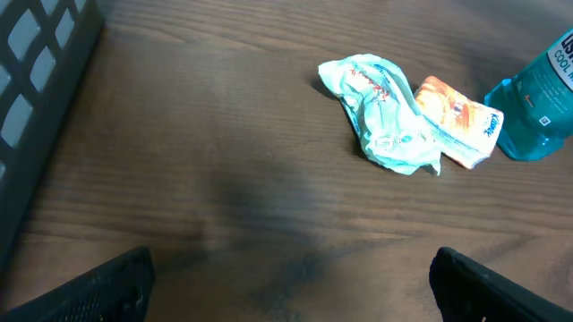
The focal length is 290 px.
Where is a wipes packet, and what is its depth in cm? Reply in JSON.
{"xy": [364, 80], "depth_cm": 22.8}
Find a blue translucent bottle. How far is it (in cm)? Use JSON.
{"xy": [532, 97], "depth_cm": 23.9}
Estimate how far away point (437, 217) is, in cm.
22.0
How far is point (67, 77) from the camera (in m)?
0.201
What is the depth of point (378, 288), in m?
0.187
